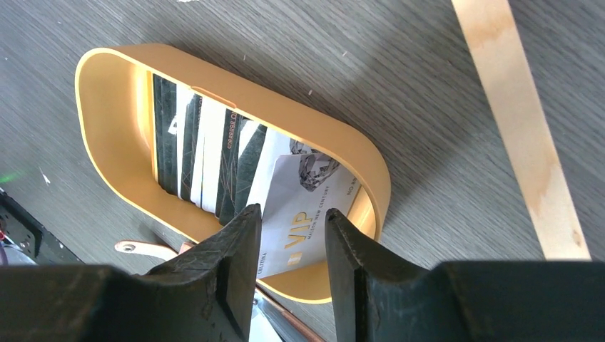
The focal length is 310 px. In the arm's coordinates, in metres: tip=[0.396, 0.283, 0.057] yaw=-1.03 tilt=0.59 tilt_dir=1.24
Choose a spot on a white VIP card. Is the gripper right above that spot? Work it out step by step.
White VIP card: pixel (314, 187)
Where the gripper would land: (301, 201)
Offset right in the picture ≈ 0.004 m
Offset up in the picture ≈ 0.007 m
Picture right, in the arm's axes = (cos(yaw), sin(yaw)) = (cos(-1.03), sin(-1.03)) = (0.515, -0.857)
Picture up, in the arm's axes = (-sin(yaw), cos(yaw)) = (0.857, 0.515)
Move = offset right · picture right + offset up · picture up = 0.004 · (0.515, -0.857) + 0.007 · (0.857, 0.515) = (0.008, 0.000) m
Goal = tip + move = (0.396, 0.283) + (0.008, 0.000) = (0.404, 0.283) m
Distance to move = √(0.008² + 0.000²) = 0.008 m
Lined up (within 0.02 m)? 0.008 < 0.02, so yes
